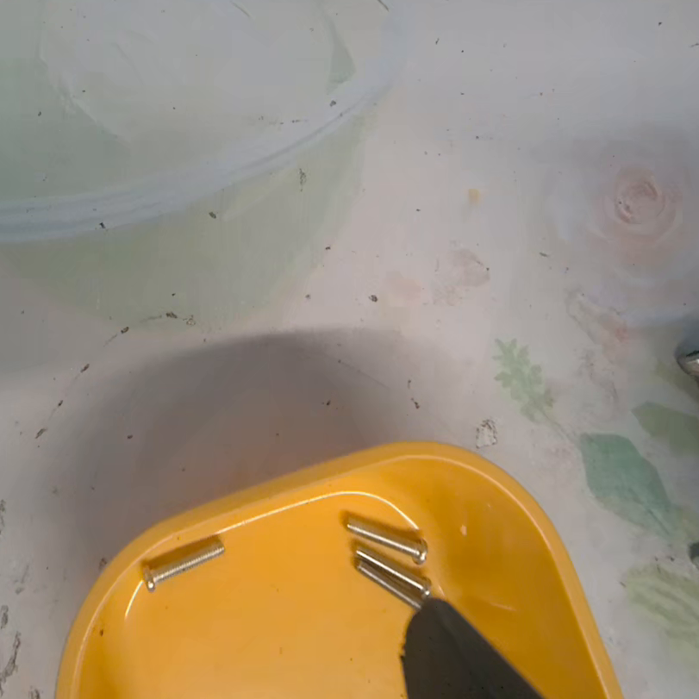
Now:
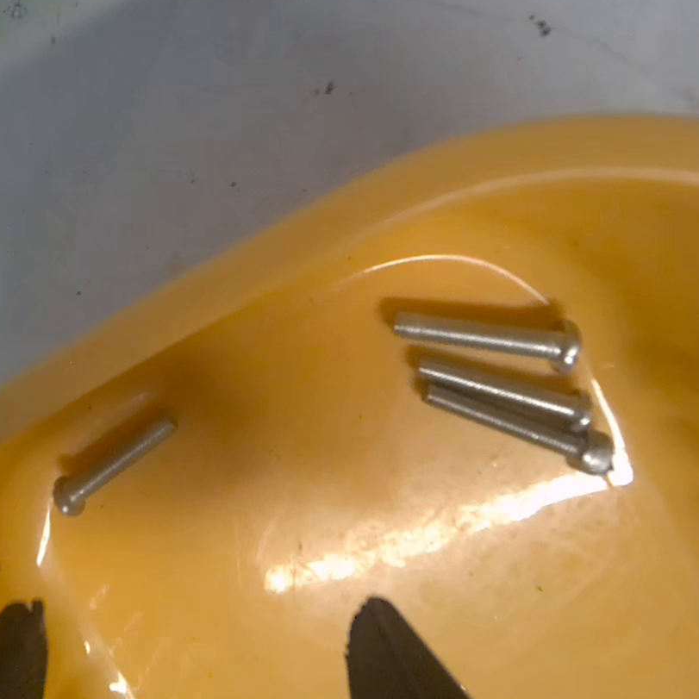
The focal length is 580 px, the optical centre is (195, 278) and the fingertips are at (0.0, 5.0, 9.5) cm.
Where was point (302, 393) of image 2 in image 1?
[296, 555]
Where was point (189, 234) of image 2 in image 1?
[251, 454]
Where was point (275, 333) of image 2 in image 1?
[286, 514]
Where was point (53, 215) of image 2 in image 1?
[180, 424]
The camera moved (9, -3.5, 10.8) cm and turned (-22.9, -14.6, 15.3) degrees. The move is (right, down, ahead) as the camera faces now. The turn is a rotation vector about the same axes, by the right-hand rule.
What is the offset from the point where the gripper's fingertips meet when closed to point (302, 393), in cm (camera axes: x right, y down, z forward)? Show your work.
Match in image 1: (296, 555)
Lens distortion: small
Without the rotation = (296, 555) rotated by (22.9, 14.6, -15.3) degrees = (482, 263)
Shift in x = 482 - 302 = 180 px
Pixels from centre = 482 - 195 = 287 px
Depth = (focal length * move right - pixels from centre * move ahead) / shift = (580 * 9 - 287 * 10.8) / 180 = (5220 - 3099.6) / 180 = 2120.4 / 180 = 11.8 cm
Right of the camera = (x - centre x) * depth / focal length = (302 - 195) * 11.8 / 580 = 2.2 cm
Down from the camera = (y - centre y) * depth / focal length = (393 - 278) * 11.8 / 580 = 2.3 cm
From the fingertips = (right, down, depth) - fingertips = (2.2, 2.3, 11.8) - (0.0, 5.0, 9.5) = (2.2, -2.7, 2.3) cm
Between the fingers? no
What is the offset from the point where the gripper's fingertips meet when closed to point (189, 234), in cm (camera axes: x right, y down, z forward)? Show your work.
Match in image 1: (251, 454)
Lens distortion: small
Without the rotation = (251, 454) rotated by (22.9, 14.6, -15.3) degrees = (418, 180)
Shift in x = 418 - 189 = 229 px
Pixels from centre = 418 - 195 = 223 px
Depth = (focal length * move right - pixels from centre * move ahead) / shift = (580 * 9 - 223 * 10.8) / 229 = (5220 - 2408.4) / 229 = 2811.6 / 229 = 12.3 cm
Right of the camera = (x - centre x) * depth / focal length = (189 - 195) * 12.3 / 580 = -0.1 cm
Down from the camera = (y - centre y) * depth / focal length = (234 - 278) * 12.3 / 580 = -0.9 cm
From the fingertips = (right, down, depth) - fingertips = (-0.1, -0.9, 12.3) - (0.0, 5.0, 9.5) = (-0.1, -5.9, 2.8) cm
Between the fingers? no
